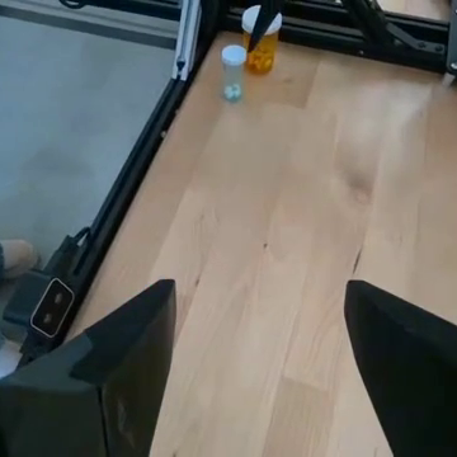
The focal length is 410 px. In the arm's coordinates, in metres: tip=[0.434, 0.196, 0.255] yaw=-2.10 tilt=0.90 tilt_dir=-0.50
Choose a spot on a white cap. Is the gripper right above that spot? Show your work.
White cap: pixel (244, 19)
Spot straight below the gripper: (246, 413)
Offset right in the picture ≈ 0.009 m
Offset up in the picture ≈ 0.400 m
Picture right, in the arm's axes = (cos(yaw), sin(yaw)) = (cos(-2.10), sin(-2.10)) = (-0.505, -0.863)
Picture up, in the arm's axes = (-sin(yaw), cos(yaw)) = (0.863, -0.505)
Move = offset right × picture right + offset up × picture up = 0.009 × (-0.505, -0.863) + 0.400 × (0.863, -0.505) = (0.341, -0.210) m
Goal = tip + move = (0.434, 0.196) + (0.341, -0.210) = (0.775, -0.014) m
Length of the move = √(0.341² + (-0.210)²) = 0.400 m
Lined up (within 0.02 m)? 0.400 ≥ 0.02, so no
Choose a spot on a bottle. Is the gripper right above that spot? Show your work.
Bottle: pixel (234, 52)
Spot straight below the gripper: (246, 413)
Offset right in the picture ≈ -0.004 m
Offset up in the picture ≈ 0.351 m
Picture right, in the arm's axes = (cos(yaw), sin(yaw)) = (cos(-2.10), sin(-2.10)) = (-0.505, -0.863)
Picture up, in the arm's axes = (-sin(yaw), cos(yaw)) = (0.863, -0.505)
Move = offset right × picture right + offset up × picture up = -0.004 × (-0.505, -0.863) + 0.351 × (0.863, -0.505) = (0.305, -0.174) m
Goal = tip + move = (0.434, 0.196) + (0.305, -0.174) = (0.739, 0.022) m
Length of the move = √(0.305² + (-0.174)²) = 0.351 m
Lined up (within 0.02 m)? 0.351 ≥ 0.02, so no
